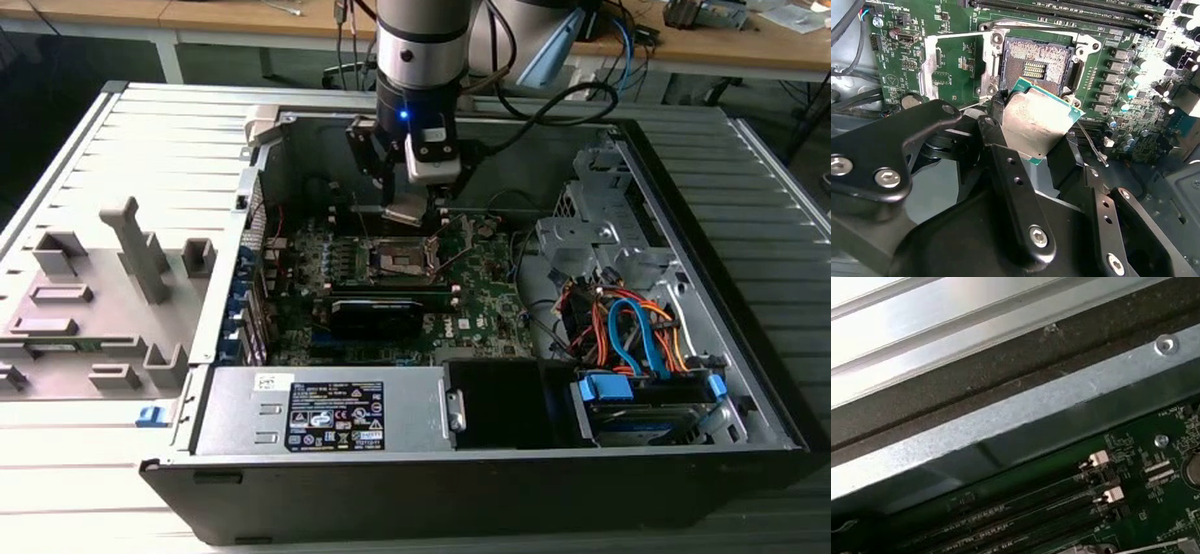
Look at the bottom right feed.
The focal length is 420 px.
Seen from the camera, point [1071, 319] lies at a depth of 0.093 m.
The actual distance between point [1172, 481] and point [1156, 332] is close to 0.158 m.
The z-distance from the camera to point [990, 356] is 0.092 m.
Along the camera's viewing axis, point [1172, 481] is 0.229 m out.
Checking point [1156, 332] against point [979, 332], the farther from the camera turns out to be point [979, 332].
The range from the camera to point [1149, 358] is 0.091 m.
